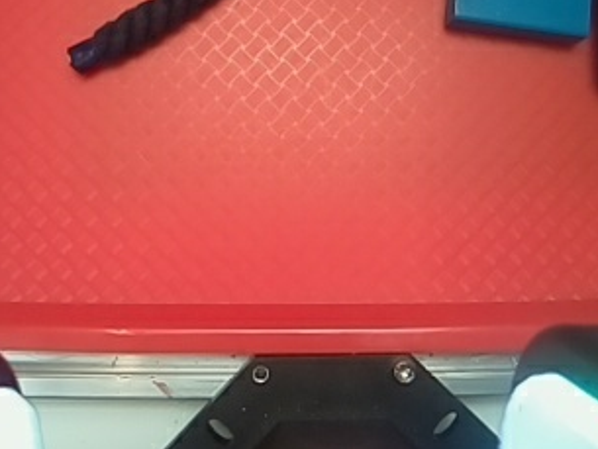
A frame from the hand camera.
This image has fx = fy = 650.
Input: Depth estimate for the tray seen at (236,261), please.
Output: 28.7 centimetres
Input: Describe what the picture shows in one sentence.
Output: A red textured surface holds a dark twisted rod and a blue block near the top, with a metal rail and a black part with screws at the bottom.
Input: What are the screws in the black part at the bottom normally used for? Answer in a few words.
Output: Fastening parts together
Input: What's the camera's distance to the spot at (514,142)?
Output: 29.5 centimetres
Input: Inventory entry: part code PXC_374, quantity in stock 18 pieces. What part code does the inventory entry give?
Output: The part code is PXC_374.
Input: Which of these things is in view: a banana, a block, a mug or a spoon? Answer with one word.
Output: Block
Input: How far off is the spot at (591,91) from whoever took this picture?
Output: 29.7 centimetres
